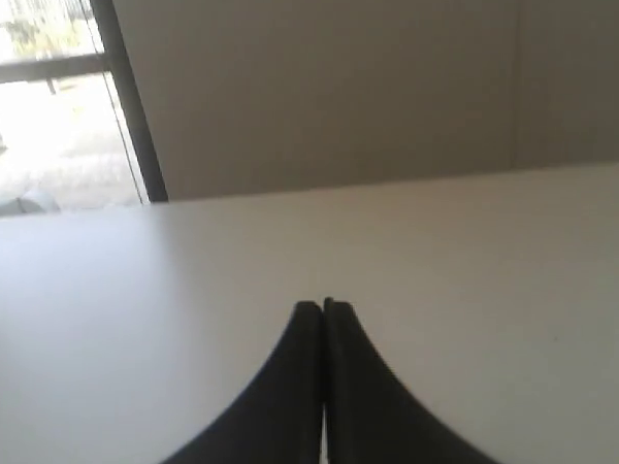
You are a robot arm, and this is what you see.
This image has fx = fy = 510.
i need the depth for the beige wall near column 399, row 80
Measure in inches. Roughly is fine.
30 inches
I want to know how far the spot at column 117, row 453 is from the camera. Measure in inches. Roughly is fine.
13 inches
how far away is the beige wall near column 399, row 80 from the spot at column 37, row 333
Measure in inches. Roughly is fine.
23 inches
Need depth of the spot at column 37, row 333 from the camera. Measure in inches. Roughly is fine.
19 inches
Give the depth of the spot at column 433, row 11 relative to the camera. Measure in inches. Roughly is fine.
28 inches
Does the spot at column 587, row 93 sit beyond the 10 inches mark from the camera?
Yes
Which is closer: the spot at column 365, row 167, the spot at column 556, row 232?
The spot at column 556, row 232
Could you tell me how far apart the spot at column 587, row 93 and the spot at column 396, row 389 really are, in inches? Roughly is fine.
32 inches
